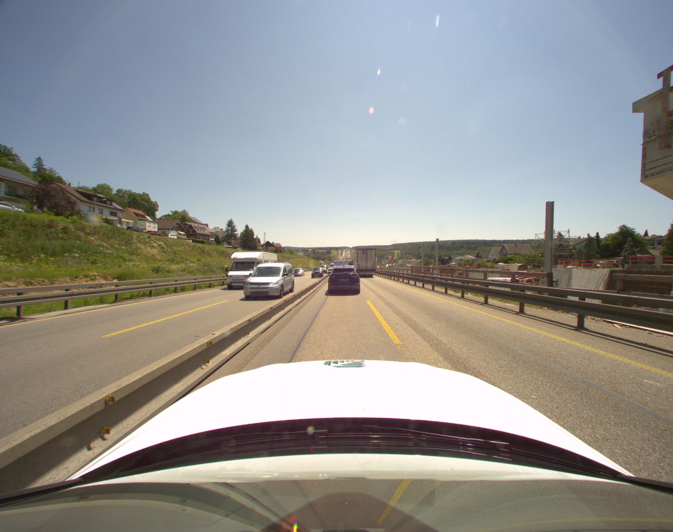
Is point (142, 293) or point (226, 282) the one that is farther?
point (226, 282)

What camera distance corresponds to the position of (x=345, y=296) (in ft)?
42.3

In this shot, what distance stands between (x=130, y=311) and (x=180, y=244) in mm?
58751

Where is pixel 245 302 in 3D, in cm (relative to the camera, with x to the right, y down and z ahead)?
(-412, 162, 1081)

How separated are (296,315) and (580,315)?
293 inches

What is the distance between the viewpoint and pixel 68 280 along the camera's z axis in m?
14.5

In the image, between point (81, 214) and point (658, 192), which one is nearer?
point (658, 192)

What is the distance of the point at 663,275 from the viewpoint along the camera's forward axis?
19.2 feet

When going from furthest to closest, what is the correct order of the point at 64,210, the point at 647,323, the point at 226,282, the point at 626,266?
the point at 64,210 → the point at 626,266 → the point at 226,282 → the point at 647,323

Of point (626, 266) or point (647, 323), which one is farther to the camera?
point (626, 266)

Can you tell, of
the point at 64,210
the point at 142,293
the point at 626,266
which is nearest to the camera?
the point at 142,293

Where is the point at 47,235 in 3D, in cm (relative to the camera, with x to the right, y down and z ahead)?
(-2990, -288, 2566)

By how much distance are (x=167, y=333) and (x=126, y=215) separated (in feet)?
309

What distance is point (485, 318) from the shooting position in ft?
23.4

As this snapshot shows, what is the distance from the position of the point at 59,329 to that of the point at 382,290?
13835mm

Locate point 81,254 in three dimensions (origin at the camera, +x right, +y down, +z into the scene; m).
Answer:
(-26.48, -0.98, 25.62)

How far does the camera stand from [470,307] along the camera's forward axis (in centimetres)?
902

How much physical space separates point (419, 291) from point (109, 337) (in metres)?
13.9

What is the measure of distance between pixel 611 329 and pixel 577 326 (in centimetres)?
56

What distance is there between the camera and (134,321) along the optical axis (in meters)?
7.29

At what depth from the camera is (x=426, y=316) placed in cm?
753

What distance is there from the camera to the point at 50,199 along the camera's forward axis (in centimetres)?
5012

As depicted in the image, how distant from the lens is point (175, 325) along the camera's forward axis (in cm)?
671
